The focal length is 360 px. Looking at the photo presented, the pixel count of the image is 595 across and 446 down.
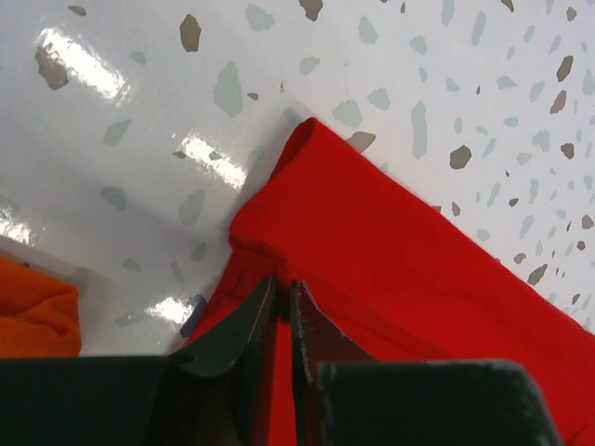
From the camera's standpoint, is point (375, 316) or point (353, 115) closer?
point (353, 115)

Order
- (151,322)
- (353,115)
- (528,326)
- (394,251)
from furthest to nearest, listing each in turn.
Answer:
1. (528,326)
2. (394,251)
3. (353,115)
4. (151,322)

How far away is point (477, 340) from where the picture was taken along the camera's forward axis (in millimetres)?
265

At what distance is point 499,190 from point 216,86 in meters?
0.20

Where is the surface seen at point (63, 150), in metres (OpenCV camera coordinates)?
(-0.091, -0.029, 0.136)

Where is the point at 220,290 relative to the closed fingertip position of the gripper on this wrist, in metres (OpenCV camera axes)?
(-0.032, 0.007, 0.027)

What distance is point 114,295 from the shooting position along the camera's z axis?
0.15 meters

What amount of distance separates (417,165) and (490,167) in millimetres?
64

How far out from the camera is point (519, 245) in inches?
10.77

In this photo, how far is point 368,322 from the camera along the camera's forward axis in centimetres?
21.6

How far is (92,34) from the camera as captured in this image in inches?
5.21

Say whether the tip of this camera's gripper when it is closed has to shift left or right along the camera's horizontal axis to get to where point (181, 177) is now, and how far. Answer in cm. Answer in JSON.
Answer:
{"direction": "left", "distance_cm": 4.5}

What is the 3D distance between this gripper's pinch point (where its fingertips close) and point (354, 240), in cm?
6.2

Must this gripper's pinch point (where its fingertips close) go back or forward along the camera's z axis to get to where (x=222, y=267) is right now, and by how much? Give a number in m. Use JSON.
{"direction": "forward", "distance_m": 0.026}

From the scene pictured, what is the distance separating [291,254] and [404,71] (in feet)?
0.38

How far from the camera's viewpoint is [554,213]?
0.28 m

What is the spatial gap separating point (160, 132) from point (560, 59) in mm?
268

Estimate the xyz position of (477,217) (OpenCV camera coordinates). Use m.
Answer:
(0.119, -0.006, 0.246)

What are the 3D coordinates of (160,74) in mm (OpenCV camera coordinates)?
(-58, -61, 145)

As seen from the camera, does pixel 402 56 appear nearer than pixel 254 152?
No

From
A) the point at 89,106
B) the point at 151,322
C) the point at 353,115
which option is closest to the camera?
the point at 89,106

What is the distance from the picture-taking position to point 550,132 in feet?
0.86

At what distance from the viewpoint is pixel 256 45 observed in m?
0.16

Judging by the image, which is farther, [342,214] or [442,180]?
[442,180]

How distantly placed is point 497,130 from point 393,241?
0.358 feet

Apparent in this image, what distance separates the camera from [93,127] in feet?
0.46

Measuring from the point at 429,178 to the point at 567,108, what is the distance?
0.456ft
